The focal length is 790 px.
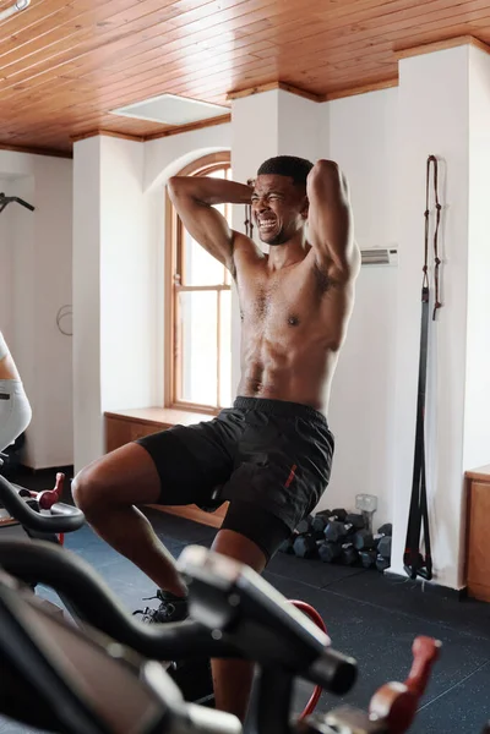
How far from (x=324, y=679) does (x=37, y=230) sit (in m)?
6.30

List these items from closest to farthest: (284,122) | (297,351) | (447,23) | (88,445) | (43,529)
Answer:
(43,529), (297,351), (447,23), (284,122), (88,445)

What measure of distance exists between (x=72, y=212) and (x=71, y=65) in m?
2.20

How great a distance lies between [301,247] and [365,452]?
2.41 meters

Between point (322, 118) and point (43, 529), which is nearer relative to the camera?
point (43, 529)

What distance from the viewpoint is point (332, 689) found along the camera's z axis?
685 mm

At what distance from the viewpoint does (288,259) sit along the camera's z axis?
8.16 feet

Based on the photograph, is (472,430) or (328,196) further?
(472,430)

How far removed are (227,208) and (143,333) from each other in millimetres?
1260

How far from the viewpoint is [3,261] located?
6.79m

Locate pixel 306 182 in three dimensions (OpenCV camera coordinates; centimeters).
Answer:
(18, -55, 236)

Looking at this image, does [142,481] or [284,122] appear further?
[284,122]

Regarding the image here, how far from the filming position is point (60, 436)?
6781 mm

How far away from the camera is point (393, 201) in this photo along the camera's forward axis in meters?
4.49

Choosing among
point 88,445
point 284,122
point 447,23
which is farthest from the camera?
point 88,445

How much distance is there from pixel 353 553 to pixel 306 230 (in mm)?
2383

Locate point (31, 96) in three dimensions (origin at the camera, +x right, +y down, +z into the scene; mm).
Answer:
(-1353, -1718, 5031)

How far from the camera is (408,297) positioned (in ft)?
13.0

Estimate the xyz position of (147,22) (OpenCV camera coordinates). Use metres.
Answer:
(-0.46, -1.61, 3.72)

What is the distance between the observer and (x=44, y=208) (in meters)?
6.58

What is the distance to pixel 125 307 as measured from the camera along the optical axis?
19.8 feet

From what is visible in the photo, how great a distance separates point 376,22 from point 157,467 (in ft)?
8.20

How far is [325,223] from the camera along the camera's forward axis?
225 cm
